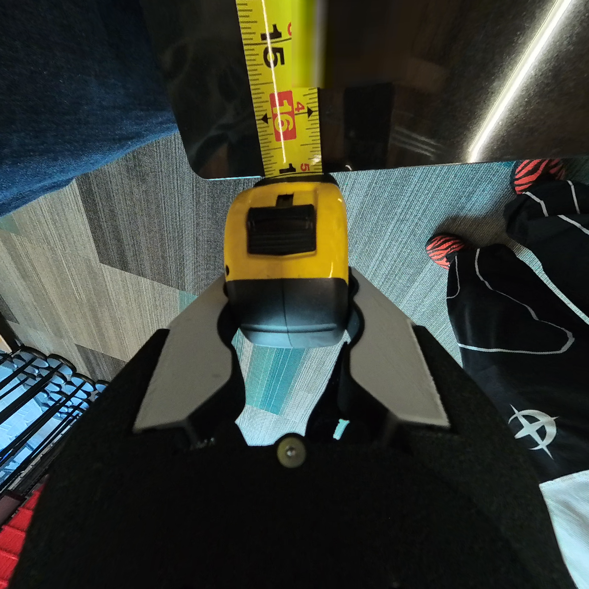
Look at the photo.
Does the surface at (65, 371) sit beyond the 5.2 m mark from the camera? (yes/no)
no
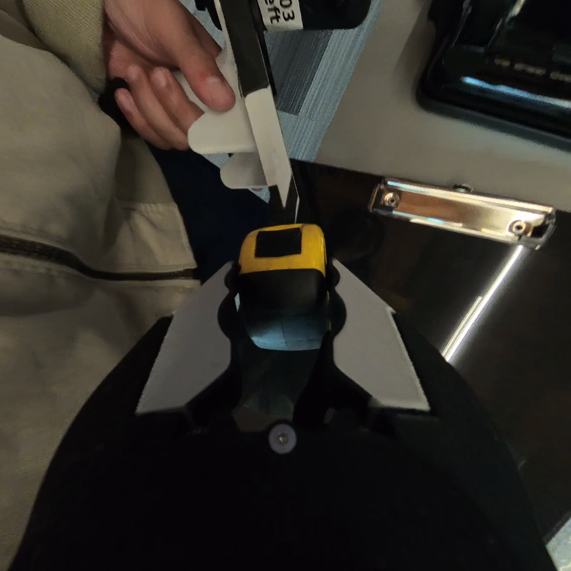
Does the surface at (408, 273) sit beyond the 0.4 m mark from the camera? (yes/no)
no
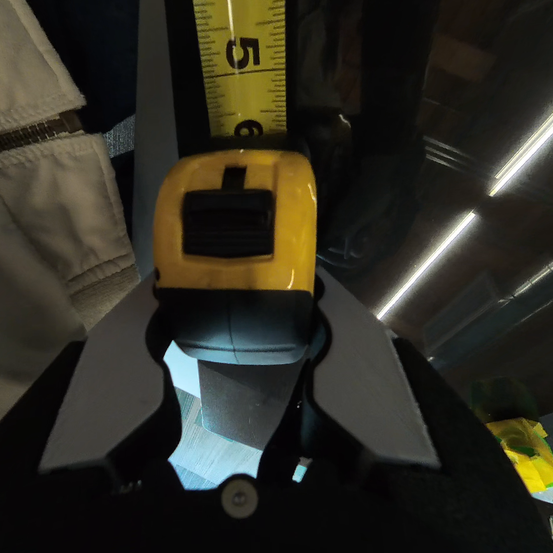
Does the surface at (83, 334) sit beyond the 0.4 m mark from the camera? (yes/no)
no
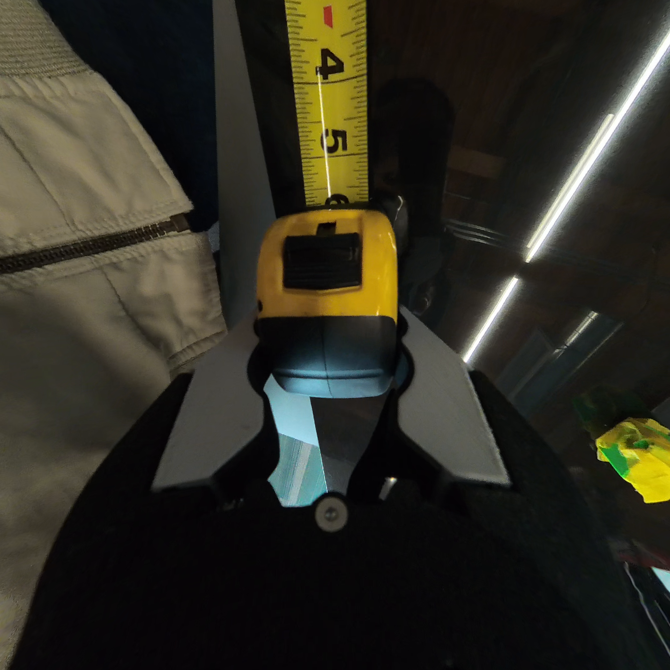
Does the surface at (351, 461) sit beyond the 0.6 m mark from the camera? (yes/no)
no
